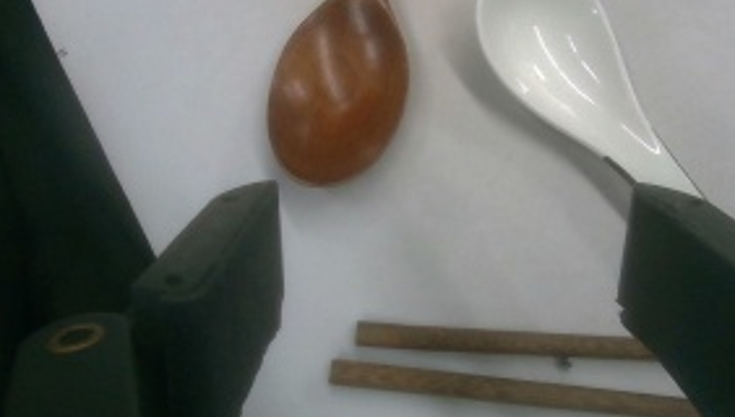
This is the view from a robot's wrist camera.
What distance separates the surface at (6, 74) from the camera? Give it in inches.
~8.5 in

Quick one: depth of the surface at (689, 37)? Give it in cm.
~18.5 cm

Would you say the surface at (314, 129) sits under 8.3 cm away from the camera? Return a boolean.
false

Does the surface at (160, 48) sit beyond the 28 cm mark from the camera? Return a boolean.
false

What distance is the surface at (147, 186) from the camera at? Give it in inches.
~7.1 in

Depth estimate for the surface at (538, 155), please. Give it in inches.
~7.0 in

